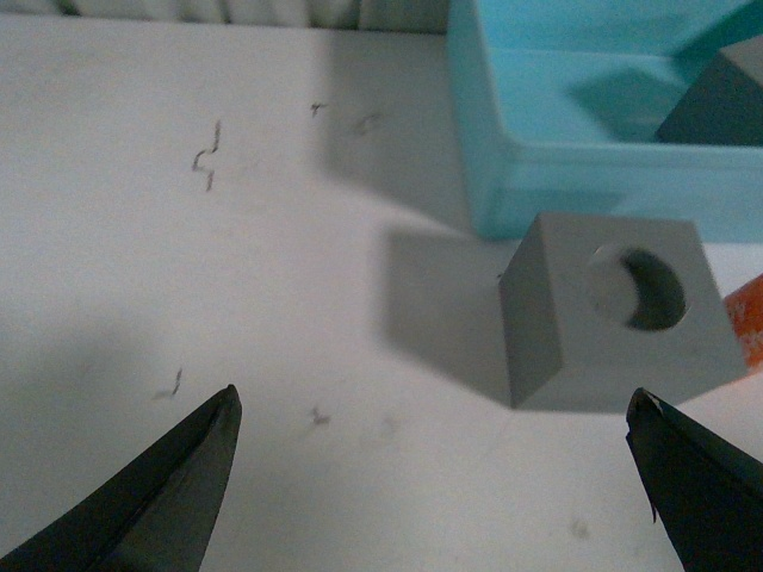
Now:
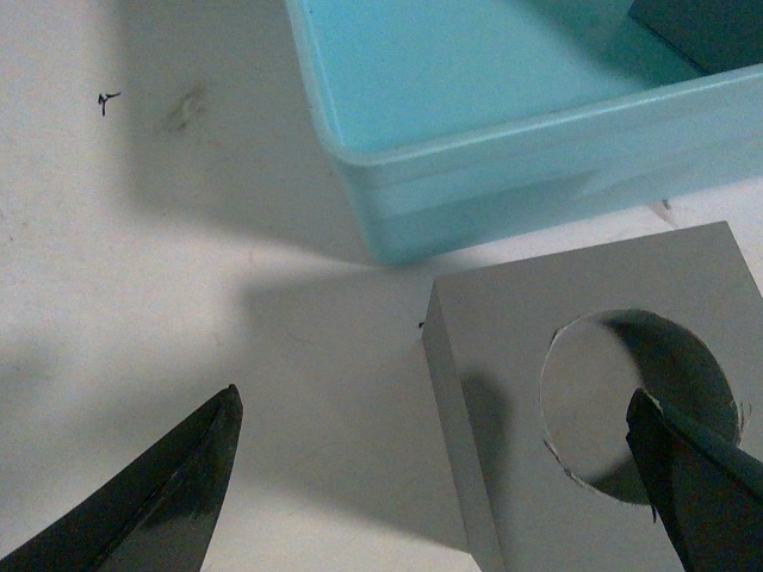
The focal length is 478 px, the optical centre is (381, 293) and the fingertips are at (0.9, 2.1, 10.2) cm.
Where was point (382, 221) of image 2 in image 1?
[505, 189]
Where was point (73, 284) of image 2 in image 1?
[284, 204]
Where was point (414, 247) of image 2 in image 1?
[509, 221]
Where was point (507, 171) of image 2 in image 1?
[583, 175]
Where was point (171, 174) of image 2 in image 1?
[352, 158]
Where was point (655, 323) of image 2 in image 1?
[648, 261]
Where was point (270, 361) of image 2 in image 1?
[401, 275]
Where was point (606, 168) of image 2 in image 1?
[632, 195]
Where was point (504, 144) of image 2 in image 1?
[589, 154]
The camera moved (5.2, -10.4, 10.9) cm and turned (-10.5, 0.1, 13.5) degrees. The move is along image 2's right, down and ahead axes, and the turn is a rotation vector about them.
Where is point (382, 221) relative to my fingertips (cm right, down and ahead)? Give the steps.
Same point in image 1: (505, 189)
Lens distortion: small
With the camera's turn undone = (505, 189) rotated by (10.5, -0.1, -13.5) degrees = (472, 65)
Disparity in y = 65 - 221 = -156 px
Pixels from centre = 65 - 293 = -228 px
Depth = (focal length * move down - pixels from centre * move ahead) / disparity = (478 * (-10.4) - (-228) * 10.9) / (-156) = (-4971.2 - (-2485.2)) / (-156) = -2486 / (-156) = 15.9 cm
Right of the camera = (x - centre x) * depth / focal length = (382 - 381) * 15.9 / 478 = 0.0 cm
Down from the camera = (y - centre y) * depth / focal length = (221 - 293) * 15.9 / 478 = -2.4 cm
From the fingertips = (right, down, depth) - fingertips = (0.0, -2.4, 15.9) - (0.9, 2.1, 10.2) = (-0.9, -4.5, 5.7) cm
Between the fingers? no
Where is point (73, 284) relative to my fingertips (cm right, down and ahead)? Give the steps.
Same point in image 1: (284, 204)
Lens distortion: small
With the camera's turn undone = (284, 204) rotated by (10.5, -0.1, -13.5) degrees = (249, 137)
Disparity in x = 249 - 73 = 176 px
Pixels from centre = 249 - 381 = -132 px
Depth = (focal length * move right - pixels from centre * move ahead) / disparity = (478 * 5.2 - (-132) * 10.9) / 176 = (2485.6 - (-1438.8)) / 176 = 3924.4 / 176 = 22.3 cm
Right of the camera = (x - centre x) * depth / focal length = (73 - 381) * 22.3 / 478 = -14.4 cm
Down from the camera = (y - centre y) * depth / focal length = (284 - 293) * 22.3 / 478 = -0.4 cm
From the fingertips = (right, down, depth) - fingertips = (-14.4, -0.4, 22.3) - (0.9, 2.1, 10.2) = (-15.3, -2.5, 12.1) cm
Between the fingers? no
